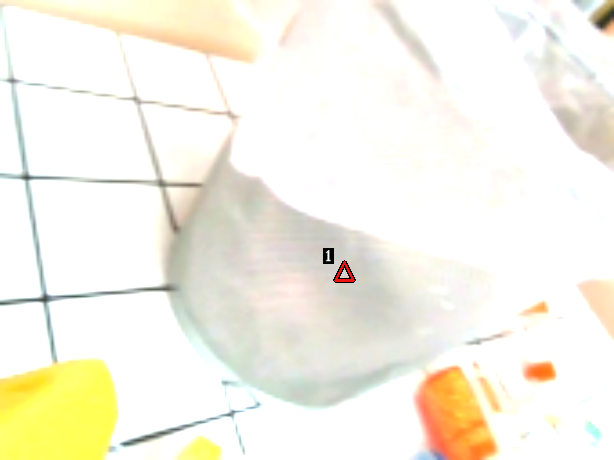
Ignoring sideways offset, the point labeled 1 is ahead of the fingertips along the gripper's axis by 0.161 m.
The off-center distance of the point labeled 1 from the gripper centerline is 0.014 m left.
